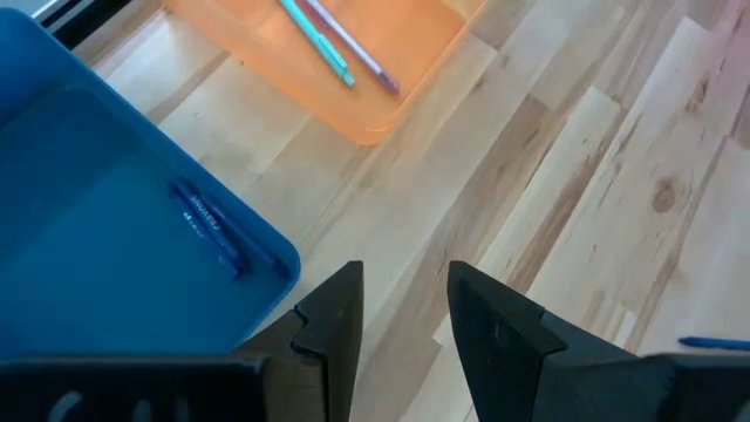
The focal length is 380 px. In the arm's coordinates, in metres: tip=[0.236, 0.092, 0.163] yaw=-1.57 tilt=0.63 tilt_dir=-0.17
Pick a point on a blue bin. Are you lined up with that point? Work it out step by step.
Blue bin: pixel (118, 286)
Spot straight below the gripper: (363, 306)
Error right in the image ≈ -0.172 m
Error up in the image ≈ 0.013 m
Image right, in the arm's axes = (cos(yaw), sin(yaw)) = (cos(-1.57), sin(-1.57)) = (0.001, -1.000)
Image up, in the arm's axes = (-sin(yaw), cos(yaw)) = (1.000, 0.001)
Move = error right * image right + error up * image up = -0.172 * (0.001, -1.000) + 0.013 * (1.000, 0.001) = (0.013, 0.172) m
New position = tip + move = (0.236, 0.092) + (0.013, 0.172) = (0.249, 0.264) m
Distance to move = sqrt(0.013^2 + 0.172^2) = 0.172 m
Lined up (within 0.02 m)? 0.172 >= 0.02, so no
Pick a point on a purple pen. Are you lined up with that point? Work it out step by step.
Purple pen: pixel (336, 28)
Spot straight below the gripper: (363, 306)
Error right in the image ≈ -0.026 m
Error up in the image ≈ 0.233 m
Image right, in the arm's axes = (cos(yaw), sin(yaw)) = (cos(-1.57), sin(-1.57)) = (0.001, -1.000)
Image up, in the arm's axes = (-sin(yaw), cos(yaw)) = (1.000, 0.001)
Move = error right * image right + error up * image up = -0.026 * (0.001, -1.000) + 0.233 * (1.000, 0.001) = (0.233, 0.026) m
New position = tip + move = (0.236, 0.092) + (0.233, 0.026) = (0.469, 0.118) m
Distance to move = sqrt(0.233^2 + 0.026^2) = 0.234 m
Lined up (within 0.02 m)? 0.234 >= 0.02, so no
